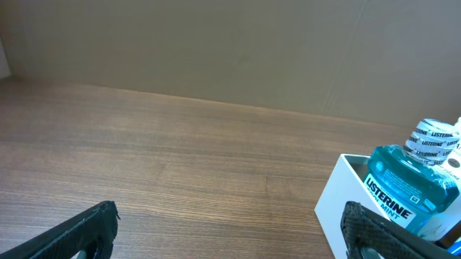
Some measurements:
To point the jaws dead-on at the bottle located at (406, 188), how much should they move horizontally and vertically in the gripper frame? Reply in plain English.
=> The in-plane displacement from the gripper axis to the bottle located at (406, 188) amounts to 6.6 inches right and 3.0 inches down.
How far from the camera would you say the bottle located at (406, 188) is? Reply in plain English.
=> From the look of it, the bottle located at (406, 188) is 8.7 inches from the camera.
